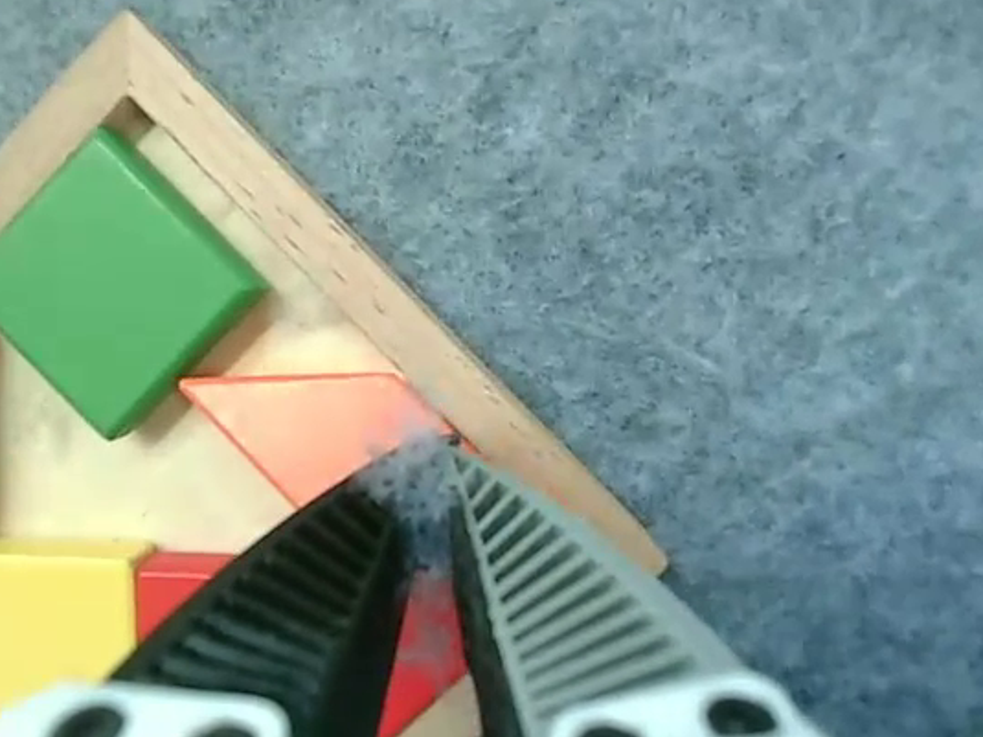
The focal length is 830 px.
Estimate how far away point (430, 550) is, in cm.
11.2
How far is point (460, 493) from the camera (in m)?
0.108
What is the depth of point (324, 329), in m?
0.136
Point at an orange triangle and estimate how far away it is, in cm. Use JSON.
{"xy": [307, 429], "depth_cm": 12.9}
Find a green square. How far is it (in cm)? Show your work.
Location: (111, 282)
Endpoints: (28, 204), (192, 362)
Size in pixels = sqrt((192 - 28)^2 + (362 - 204)^2) = 228 px
Real size: about 3.5 cm
Depth = focal length * real size / size in pixels = 830 * 3.5 / 228 = 12.7 cm
